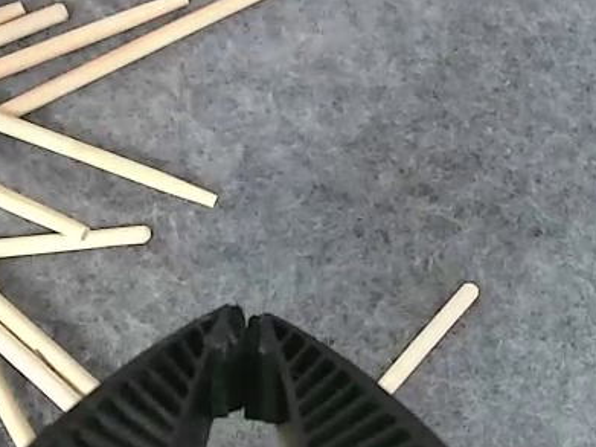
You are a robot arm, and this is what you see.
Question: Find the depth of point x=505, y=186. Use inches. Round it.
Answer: 9 in

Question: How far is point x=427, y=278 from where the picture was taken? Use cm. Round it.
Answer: 22 cm

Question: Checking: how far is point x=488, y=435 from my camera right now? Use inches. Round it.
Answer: 8 in

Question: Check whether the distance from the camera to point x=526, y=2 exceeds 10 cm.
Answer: Yes

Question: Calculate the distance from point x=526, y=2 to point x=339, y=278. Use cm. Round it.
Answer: 11 cm

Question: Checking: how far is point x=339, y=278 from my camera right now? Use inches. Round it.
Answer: 8 in

